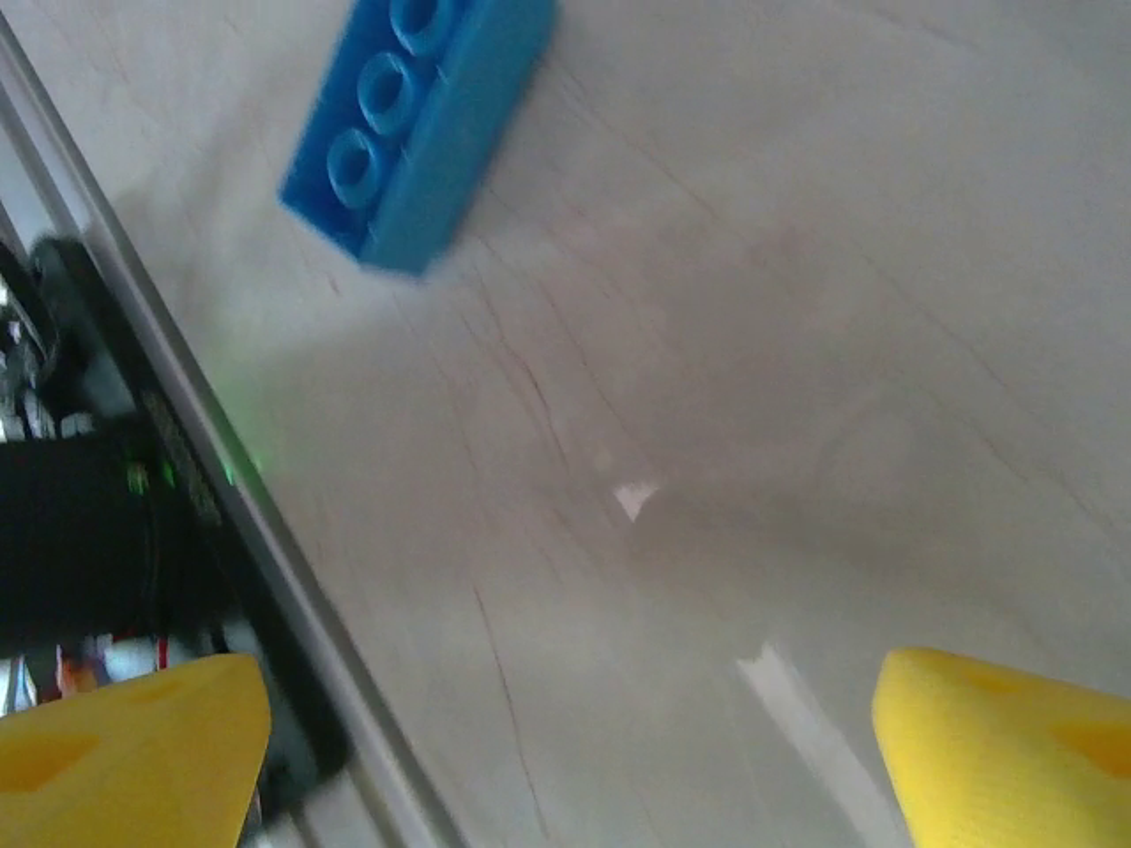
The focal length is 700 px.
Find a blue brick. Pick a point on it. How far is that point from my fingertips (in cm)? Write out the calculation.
Where the fingertips would meet: at (568, 688), depth ≈ 9.3 cm
Blue brick: at (426, 78), depth ≈ 13.5 cm
Ahead = object depth - fingertip depth = 13.5 - 9.3 = 4.2 cm
Right of the fingertips ≈ -2.7 cm
Down from the fingertips ≈ -10.3 cm
Straight-line distance = √(ahead² + right² + down²) = √(4.2² + (-2.7)² + (-10.3)²) = 11.4 cm
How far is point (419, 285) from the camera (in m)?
0.162
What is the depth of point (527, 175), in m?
0.146
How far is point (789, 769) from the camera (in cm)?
12.5
